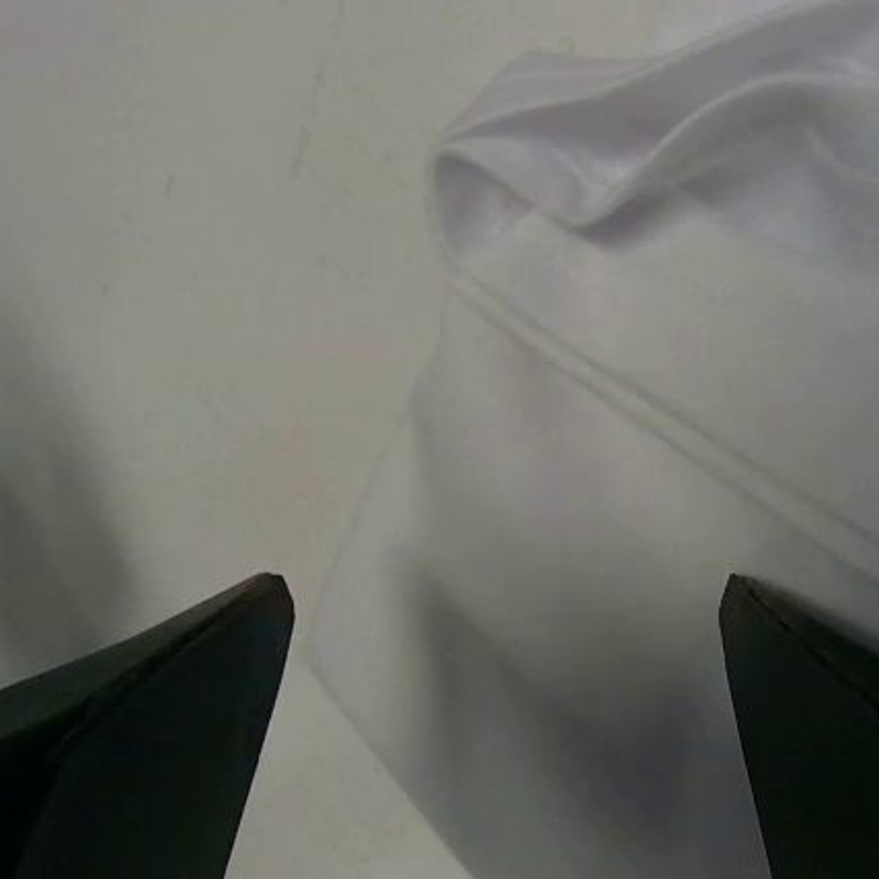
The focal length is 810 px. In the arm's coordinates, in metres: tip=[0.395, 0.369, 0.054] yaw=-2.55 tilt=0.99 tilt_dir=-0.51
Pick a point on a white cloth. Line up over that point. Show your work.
White cloth: pixel (769, 261)
Going straight down, the gripper lands at: (594, 576)
Error right in the picture ≈ 0.038 m
Error up in the picture ≈ 0.062 m
Picture right, in the arm's axes = (cos(yaw), sin(yaw)) = (cos(-2.55), sin(-2.55)) = (-0.830, -0.558)
Picture up, in the arm's axes = (-sin(yaw), cos(yaw)) = (0.558, -0.830)
Move = error right × picture right + error up × picture up = 0.038 × (-0.830, -0.558) + 0.062 × (0.558, -0.830) = (0.003, -0.073) m
Goal = tip + move = (0.395, 0.369) + (0.003, -0.073) = (0.398, 0.296) m
Length of the move = √(0.003² + (-0.073)²) = 0.073 m
Lined up already (within 0.02 m)? 0.073 ≥ 0.02, so no
